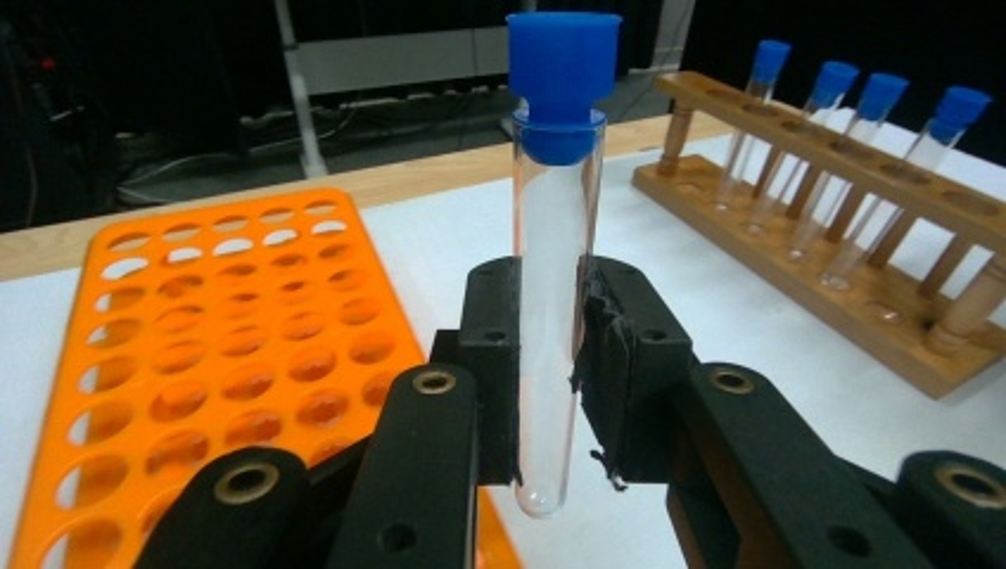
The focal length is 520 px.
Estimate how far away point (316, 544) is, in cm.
6.2
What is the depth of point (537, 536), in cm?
19.4
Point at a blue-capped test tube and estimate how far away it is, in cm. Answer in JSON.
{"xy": [774, 50], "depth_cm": 29.2}
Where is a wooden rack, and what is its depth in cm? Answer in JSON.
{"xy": [926, 333], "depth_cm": 26.9}
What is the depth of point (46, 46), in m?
1.468
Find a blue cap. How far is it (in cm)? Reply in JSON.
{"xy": [886, 86], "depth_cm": 25.2}
